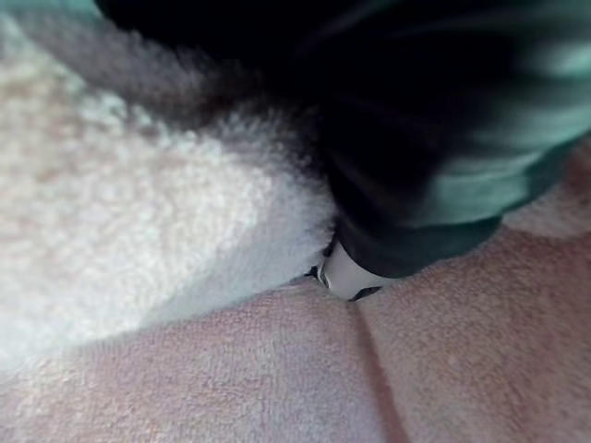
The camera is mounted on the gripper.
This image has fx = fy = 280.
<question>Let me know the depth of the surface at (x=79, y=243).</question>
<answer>It's about 6.7 cm away.</answer>
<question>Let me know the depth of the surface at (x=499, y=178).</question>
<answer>It's about 5.6 cm away.</answer>
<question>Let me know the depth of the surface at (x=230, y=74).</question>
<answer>It's about 6.7 cm away.</answer>
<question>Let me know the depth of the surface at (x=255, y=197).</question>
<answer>It's about 7.9 cm away.</answer>
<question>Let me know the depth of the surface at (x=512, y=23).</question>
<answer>It's about 3.6 cm away.</answer>
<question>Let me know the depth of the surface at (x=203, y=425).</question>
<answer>It's about 10.2 cm away.</answer>
